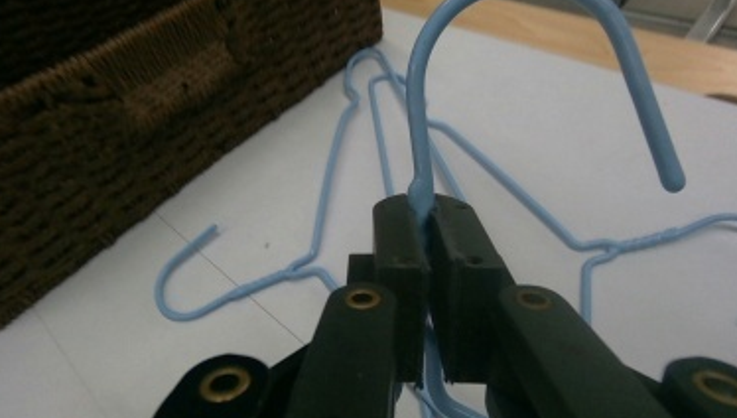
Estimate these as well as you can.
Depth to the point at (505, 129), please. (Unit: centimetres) About 30.4 cm
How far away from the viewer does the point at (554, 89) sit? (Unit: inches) About 12.6 in
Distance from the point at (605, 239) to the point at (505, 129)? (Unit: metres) About 0.107 m
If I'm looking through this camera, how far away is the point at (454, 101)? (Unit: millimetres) About 331 mm
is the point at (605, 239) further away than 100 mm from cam Yes
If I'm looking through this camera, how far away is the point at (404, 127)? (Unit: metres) About 0.323 m
